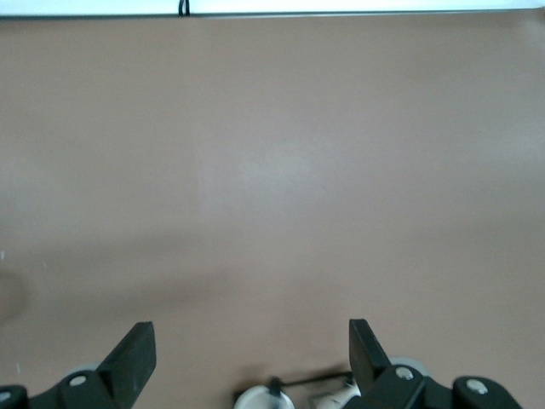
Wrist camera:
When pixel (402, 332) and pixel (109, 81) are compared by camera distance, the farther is pixel (402, 332).
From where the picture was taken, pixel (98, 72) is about 53.7 centimeters away.
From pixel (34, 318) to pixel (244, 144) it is 44.9 centimeters.
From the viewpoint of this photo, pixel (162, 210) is 56.0 centimeters away.
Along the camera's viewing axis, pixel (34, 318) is 53.2 centimeters out.
